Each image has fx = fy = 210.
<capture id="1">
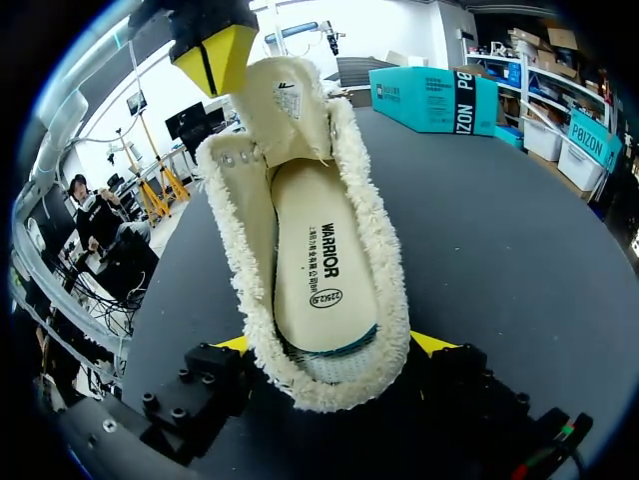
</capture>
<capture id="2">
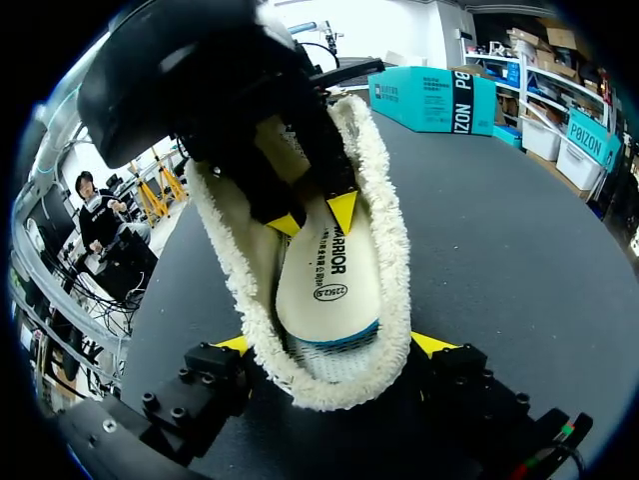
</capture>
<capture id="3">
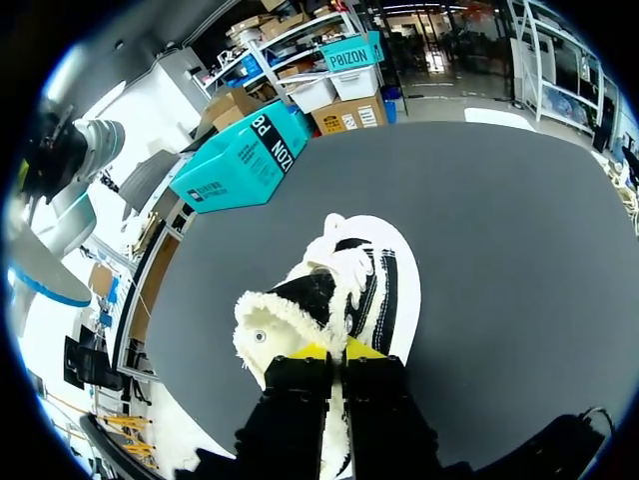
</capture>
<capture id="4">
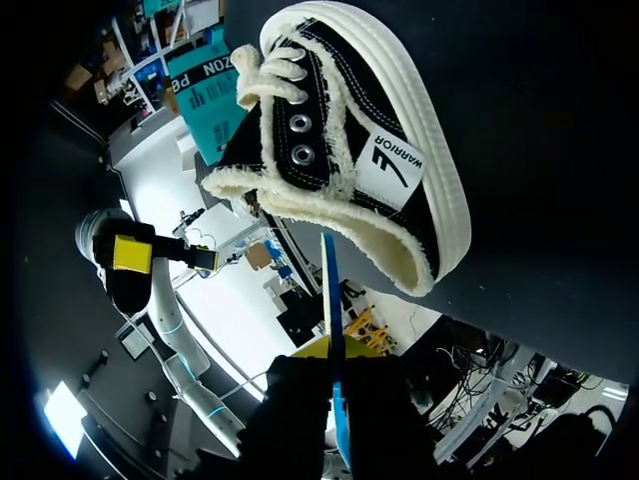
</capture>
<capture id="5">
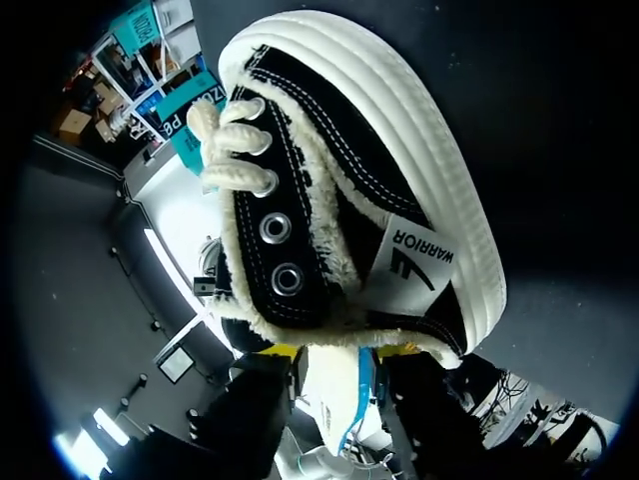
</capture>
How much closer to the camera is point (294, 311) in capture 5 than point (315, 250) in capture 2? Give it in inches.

2

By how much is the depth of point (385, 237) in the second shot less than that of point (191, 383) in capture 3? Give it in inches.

7

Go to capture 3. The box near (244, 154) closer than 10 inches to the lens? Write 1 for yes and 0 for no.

0

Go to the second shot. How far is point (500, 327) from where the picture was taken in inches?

4

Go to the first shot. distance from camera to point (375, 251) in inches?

3

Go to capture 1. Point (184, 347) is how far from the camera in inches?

5

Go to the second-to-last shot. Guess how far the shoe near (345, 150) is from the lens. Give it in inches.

4

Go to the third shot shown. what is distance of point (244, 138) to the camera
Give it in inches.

13

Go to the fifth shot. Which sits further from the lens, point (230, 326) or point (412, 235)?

point (230, 326)

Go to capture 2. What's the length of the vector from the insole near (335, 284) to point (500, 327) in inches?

4

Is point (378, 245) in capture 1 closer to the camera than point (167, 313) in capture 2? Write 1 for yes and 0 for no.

1

